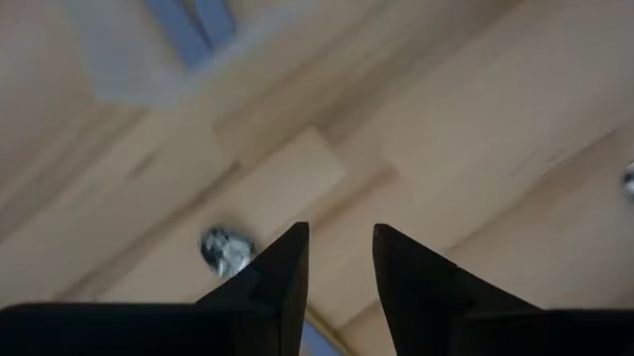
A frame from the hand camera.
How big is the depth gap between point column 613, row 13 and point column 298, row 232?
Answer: 0.120 m.
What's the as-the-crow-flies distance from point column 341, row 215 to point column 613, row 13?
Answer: 0.217 m.
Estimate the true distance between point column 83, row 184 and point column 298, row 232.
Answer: 0.193 m.
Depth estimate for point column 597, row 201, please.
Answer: 0.248 m.
